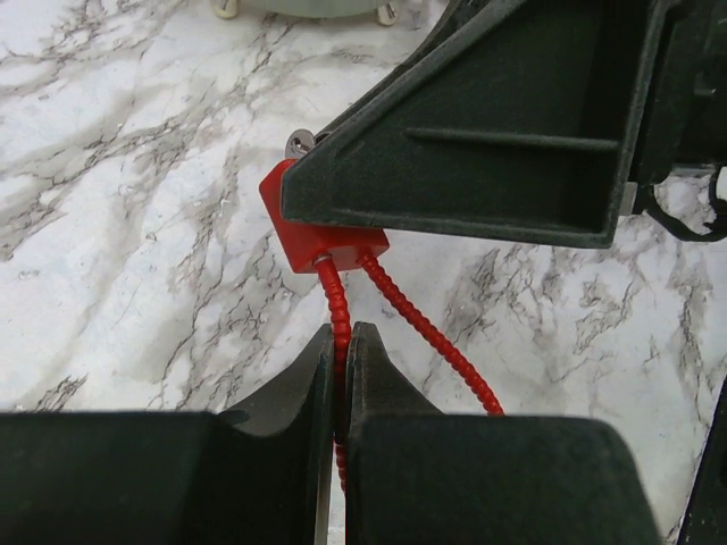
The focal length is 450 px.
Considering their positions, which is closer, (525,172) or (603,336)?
(525,172)

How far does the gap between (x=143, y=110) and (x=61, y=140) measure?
6.3 cm

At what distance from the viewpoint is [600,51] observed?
0.106 meters

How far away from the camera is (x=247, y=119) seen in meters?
0.369

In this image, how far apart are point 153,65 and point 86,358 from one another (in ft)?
0.823

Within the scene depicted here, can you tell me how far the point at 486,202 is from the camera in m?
0.114

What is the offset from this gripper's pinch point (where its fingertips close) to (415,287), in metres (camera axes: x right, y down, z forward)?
(0.043, -0.011, 0.187)

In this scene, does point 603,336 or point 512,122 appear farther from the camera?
point 603,336

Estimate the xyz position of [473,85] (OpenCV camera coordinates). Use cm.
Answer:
(2.5, -4.6, 10.6)

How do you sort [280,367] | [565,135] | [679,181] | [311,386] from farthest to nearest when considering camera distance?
[679,181] → [280,367] → [565,135] → [311,386]

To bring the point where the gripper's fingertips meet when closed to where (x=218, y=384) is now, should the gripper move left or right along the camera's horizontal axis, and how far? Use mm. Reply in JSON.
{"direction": "left", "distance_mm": 89}

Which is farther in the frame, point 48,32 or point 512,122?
point 48,32

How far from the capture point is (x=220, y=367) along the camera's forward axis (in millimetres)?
290

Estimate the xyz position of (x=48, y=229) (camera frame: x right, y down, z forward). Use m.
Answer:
(-0.221, -0.034, 0.305)

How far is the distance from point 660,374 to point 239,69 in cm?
42.9

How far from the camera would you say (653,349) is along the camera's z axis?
1.150ft

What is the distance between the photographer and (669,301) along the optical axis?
1.216 ft

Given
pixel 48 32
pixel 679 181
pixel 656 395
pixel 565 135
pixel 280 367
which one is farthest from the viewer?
pixel 679 181

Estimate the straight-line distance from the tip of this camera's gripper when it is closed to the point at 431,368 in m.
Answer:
0.178

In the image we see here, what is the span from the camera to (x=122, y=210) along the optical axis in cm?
31.9

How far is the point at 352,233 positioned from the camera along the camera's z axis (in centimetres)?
12.8

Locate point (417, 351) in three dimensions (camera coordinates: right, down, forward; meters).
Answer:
(0.035, 0.052, 0.317)

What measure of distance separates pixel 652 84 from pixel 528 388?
0.822 feet

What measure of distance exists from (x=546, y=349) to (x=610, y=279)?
9.2cm

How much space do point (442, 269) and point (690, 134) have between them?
22.0 centimetres

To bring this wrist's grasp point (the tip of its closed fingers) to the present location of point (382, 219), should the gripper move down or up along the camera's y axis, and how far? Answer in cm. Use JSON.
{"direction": "up", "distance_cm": 3.3}

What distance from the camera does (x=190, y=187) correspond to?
336mm
